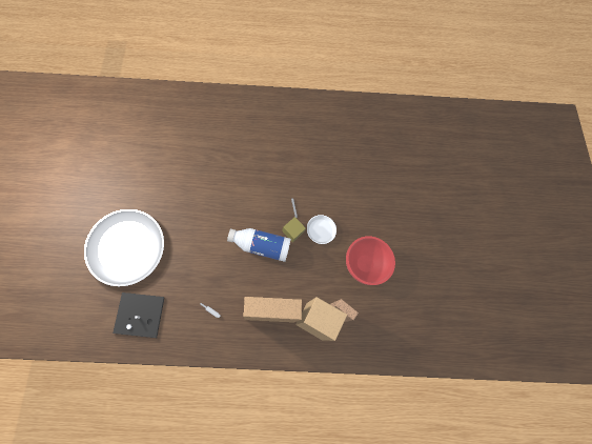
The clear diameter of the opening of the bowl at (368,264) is 10 centimeters.
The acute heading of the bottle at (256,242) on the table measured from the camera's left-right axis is 13°.
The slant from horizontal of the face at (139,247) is 0°.
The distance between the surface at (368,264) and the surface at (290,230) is 21 centimeters.
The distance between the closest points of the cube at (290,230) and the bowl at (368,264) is 11 centimeters.
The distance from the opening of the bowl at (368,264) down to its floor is 5 centimeters.
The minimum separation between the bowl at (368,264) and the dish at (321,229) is 5 centimeters.
